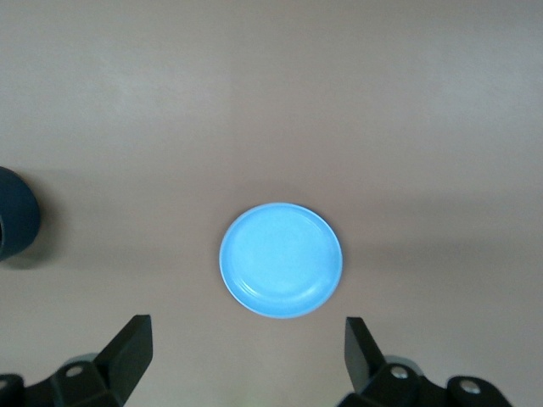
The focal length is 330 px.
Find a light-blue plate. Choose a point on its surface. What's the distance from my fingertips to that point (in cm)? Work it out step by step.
Where the fingertips would meet: pixel (252, 324), depth ≈ 16.4 cm
Light-blue plate: pixel (280, 256), depth ≈ 54.1 cm
Ahead = object depth - fingertip depth = 54.1 - 16.4 = 37.7 cm
Right of the fingertips ≈ 2.2 cm
Down from the fingertips ≈ 2.5 cm
Total distance = √(ahead² + right² + down²) = √(37.7² + 2.2² + 2.5²) = 37.8 cm
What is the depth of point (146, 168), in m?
0.532
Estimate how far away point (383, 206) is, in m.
0.523
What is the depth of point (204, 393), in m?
0.610
